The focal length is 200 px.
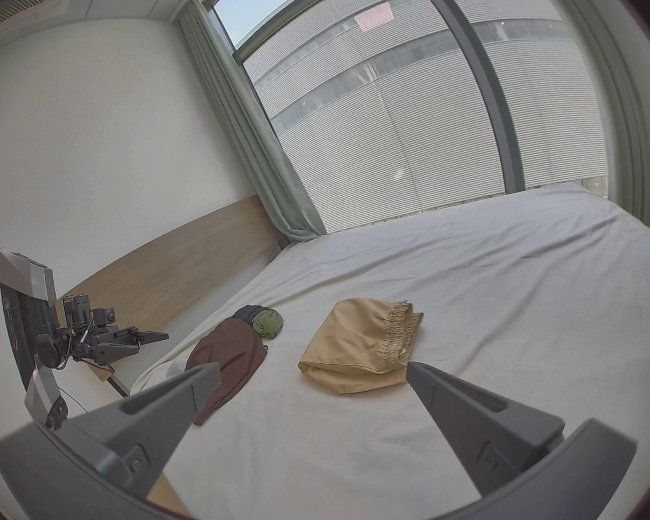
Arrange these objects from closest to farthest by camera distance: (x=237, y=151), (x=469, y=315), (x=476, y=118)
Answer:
1. (x=469, y=315)
2. (x=476, y=118)
3. (x=237, y=151)

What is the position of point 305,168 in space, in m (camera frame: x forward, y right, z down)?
(1.387, -0.133, -0.662)

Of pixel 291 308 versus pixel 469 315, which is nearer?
pixel 469 315

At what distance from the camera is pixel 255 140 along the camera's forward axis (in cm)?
124.6

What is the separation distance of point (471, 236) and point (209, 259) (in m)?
1.278

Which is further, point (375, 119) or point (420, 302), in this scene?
point (375, 119)

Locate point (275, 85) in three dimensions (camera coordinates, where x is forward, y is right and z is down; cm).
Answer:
(115.0, -33.5, -125.4)

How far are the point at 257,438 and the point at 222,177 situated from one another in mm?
1470

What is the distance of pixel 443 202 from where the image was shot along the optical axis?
1.150 m

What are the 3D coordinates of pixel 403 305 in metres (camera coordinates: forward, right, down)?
(0.423, 0.173, 0.100)

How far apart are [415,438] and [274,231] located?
1.479 metres

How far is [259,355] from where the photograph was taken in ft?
1.742

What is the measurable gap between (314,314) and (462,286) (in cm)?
44.4

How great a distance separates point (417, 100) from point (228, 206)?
4.414ft

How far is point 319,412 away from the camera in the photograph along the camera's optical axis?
0.329m

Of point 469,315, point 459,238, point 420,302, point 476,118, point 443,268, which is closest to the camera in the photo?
point 469,315

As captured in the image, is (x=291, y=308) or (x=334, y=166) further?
(x=334, y=166)

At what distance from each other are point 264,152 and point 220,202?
461 mm

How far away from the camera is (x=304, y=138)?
1.287 m

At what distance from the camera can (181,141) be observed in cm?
102.3

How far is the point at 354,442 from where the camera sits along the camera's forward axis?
0.837ft

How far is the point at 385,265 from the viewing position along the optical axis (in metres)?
0.737

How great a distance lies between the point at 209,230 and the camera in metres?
1.086
